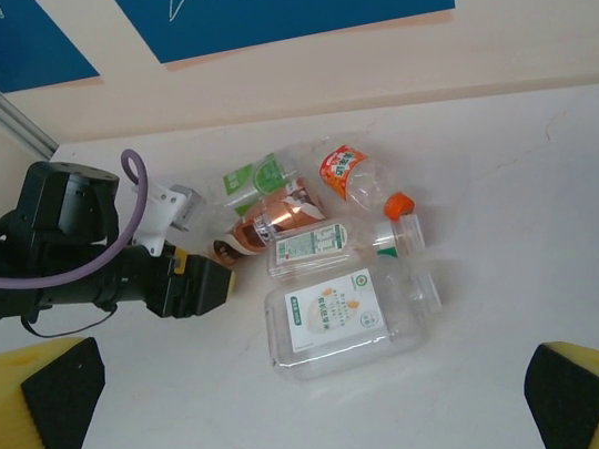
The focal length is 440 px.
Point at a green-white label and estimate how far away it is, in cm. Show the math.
Location: (323, 241)
Edge pixels: (276, 250), (346, 235)
Apparent size = √((346 − 276)² + (250 − 235)²) = 72 px
Actual size ≈ 7.6 cm
Depth = focal length × actual size ÷ apparent size = 440 × 7.6 ÷ 72 = 46.4 cm
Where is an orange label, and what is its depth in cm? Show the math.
Location: (335, 171)
Edge pixels: (330, 187), (351, 147)
Apparent size = √((351 − 330)² + (187 − 147)²) = 45 px
Actual size ≈ 5.2 cm
Depth = focal length × actual size ÷ apparent size = 440 × 5.2 ÷ 45 = 50.8 cm
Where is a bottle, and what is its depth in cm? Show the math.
Location: (352, 315)
Edge pixels: (268, 338), (435, 291)
Apparent size = √((435 − 268)² + (338 − 291)²) = 173 px
Actual size ≈ 16.1 cm
Depth = focal length × actual size ÷ apparent size = 440 × 16.1 ÷ 173 = 40.9 cm
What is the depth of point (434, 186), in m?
0.507
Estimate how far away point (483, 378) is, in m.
0.376
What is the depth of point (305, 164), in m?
0.530
